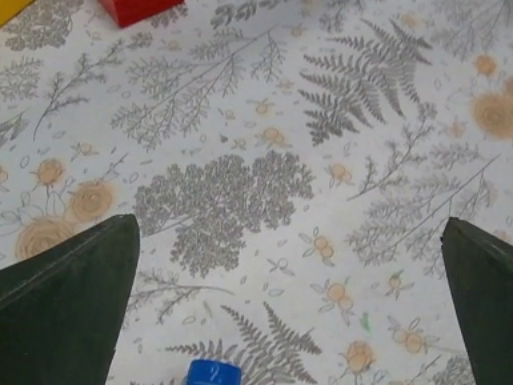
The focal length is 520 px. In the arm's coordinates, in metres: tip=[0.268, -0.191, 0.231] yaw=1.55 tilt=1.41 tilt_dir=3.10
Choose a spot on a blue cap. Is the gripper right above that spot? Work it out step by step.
Blue cap: at (209, 376)
Going straight down, the gripper lands at: (251, 364)
Error right in the picture ≈ -0.024 m
Error up in the picture ≈ -0.014 m
Picture right, in the arm's axes = (cos(yaw), sin(yaw)) = (cos(1.55), sin(1.55)) = (0.021, 1.000)
Picture up, in the arm's axes = (-sin(yaw), cos(yaw)) = (-1.000, 0.021)
Move = error right × picture right + error up × picture up = -0.024 × (0.021, 1.000) + (-0.014) × (-1.000, 0.021) = (0.013, -0.024) m
Goal = tip + move = (0.268, -0.191) + (0.013, -0.024) = (0.281, -0.215) m
Length of the move = √(0.013² + (-0.024)²) = 0.027 m
Lined up (within 0.02 m)? 0.027 ≥ 0.02, so no
